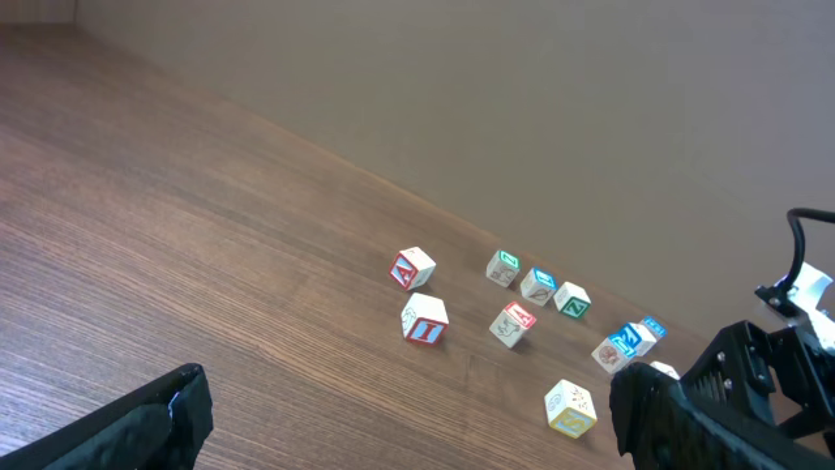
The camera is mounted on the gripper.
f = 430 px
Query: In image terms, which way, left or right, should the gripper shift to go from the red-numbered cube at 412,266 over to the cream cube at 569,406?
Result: right
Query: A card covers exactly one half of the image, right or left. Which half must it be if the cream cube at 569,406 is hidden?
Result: right
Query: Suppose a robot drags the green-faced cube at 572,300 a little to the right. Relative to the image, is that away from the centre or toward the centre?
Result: away from the centre
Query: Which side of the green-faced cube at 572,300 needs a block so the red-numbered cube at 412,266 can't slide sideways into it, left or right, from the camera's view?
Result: left
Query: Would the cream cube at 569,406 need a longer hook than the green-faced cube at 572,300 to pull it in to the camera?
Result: no
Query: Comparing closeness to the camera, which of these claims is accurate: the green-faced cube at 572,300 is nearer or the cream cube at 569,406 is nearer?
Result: the cream cube is nearer
